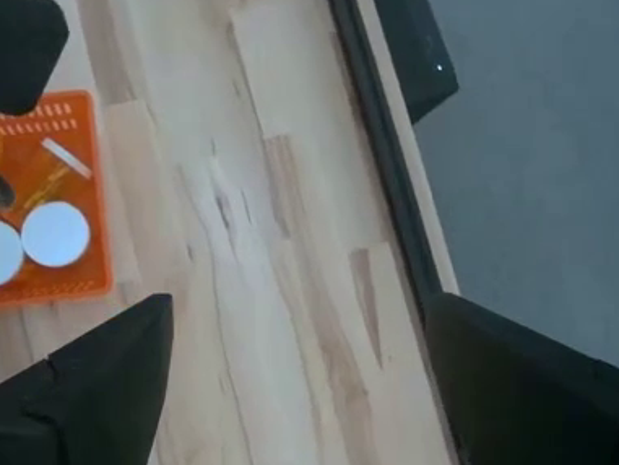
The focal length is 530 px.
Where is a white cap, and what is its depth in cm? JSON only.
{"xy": [57, 230], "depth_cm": 36.6}
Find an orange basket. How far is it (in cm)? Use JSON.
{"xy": [60, 121], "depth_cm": 42.4}
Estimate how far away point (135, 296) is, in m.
0.434
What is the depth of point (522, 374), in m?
0.074
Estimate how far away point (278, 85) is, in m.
0.479
